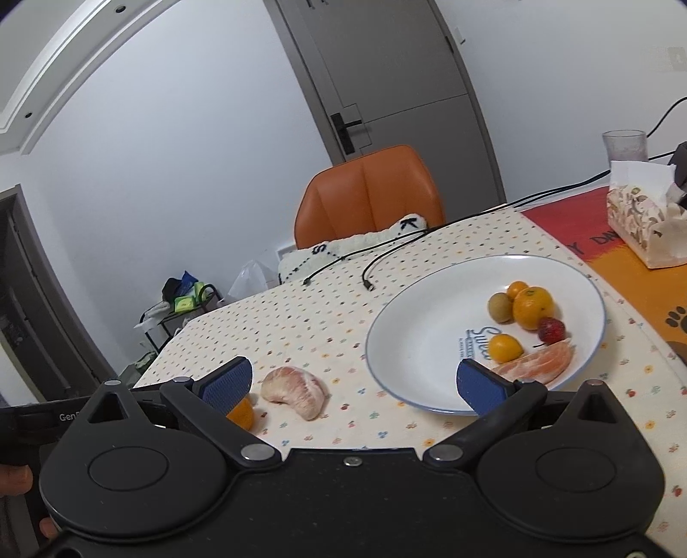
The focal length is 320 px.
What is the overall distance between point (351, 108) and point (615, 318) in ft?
5.406

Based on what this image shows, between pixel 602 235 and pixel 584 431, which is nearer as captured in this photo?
pixel 584 431

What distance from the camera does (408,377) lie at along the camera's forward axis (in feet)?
0.849

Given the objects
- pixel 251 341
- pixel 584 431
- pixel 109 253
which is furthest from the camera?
pixel 109 253

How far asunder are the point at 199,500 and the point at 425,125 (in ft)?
5.915

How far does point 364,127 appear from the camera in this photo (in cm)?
157.2

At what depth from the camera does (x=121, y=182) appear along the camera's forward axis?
1.691 metres

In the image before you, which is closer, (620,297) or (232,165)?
(620,297)

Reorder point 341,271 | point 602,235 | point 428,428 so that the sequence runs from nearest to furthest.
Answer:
1. point 428,428
2. point 602,235
3. point 341,271

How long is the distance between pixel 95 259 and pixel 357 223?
2268mm

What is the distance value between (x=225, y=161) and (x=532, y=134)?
1603 millimetres

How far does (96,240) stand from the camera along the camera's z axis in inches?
73.42

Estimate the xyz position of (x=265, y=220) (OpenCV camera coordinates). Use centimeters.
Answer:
(-51.6, -37.0, 181.3)

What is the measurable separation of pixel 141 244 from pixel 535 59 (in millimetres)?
2439

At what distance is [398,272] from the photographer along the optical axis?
47.7 cm

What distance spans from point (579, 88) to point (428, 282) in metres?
0.900

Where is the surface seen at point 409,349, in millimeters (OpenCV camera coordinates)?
(53, 62, 294)

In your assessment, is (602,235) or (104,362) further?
(104,362)

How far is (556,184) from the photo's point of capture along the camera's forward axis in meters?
1.063

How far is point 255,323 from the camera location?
0.508 metres

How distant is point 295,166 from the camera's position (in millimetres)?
1679

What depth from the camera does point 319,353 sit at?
1.185ft

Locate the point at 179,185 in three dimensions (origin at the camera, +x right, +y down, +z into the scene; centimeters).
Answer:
(-107.9, -61.0, 171.8)
